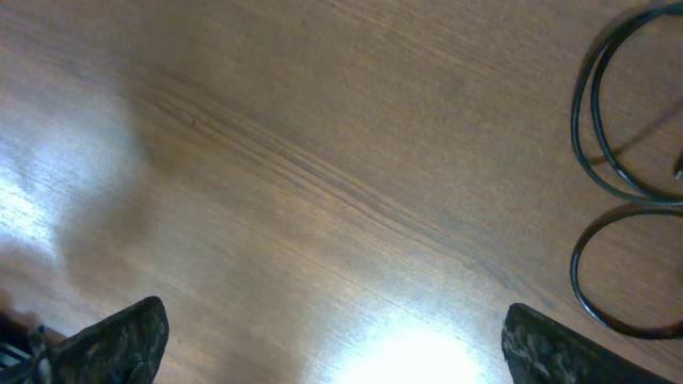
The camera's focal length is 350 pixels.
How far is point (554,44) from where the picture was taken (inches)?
Approx. 13.2in.
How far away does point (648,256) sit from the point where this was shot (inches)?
Approx. 13.7in.
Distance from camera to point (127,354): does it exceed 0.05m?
Yes.
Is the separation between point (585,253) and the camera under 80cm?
Yes.
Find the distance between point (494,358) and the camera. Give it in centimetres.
Approx. 37.3cm.
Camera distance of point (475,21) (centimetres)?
Approx. 34.0cm.
